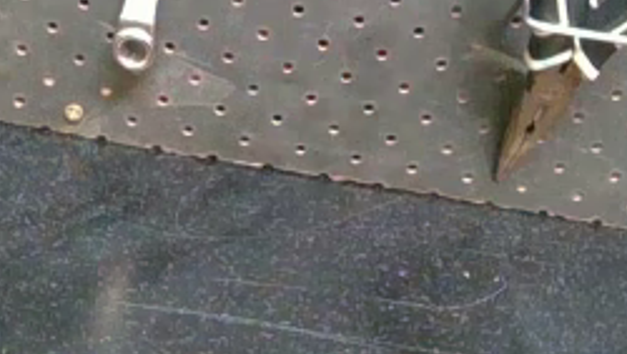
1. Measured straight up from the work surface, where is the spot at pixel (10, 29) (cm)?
roughly 4.7 cm
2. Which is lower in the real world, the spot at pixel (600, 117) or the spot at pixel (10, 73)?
the spot at pixel (10, 73)
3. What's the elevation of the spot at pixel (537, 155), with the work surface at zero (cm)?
roughly 3.0 cm
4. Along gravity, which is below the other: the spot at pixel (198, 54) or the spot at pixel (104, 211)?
the spot at pixel (104, 211)
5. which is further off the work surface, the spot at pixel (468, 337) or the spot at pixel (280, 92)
the spot at pixel (280, 92)
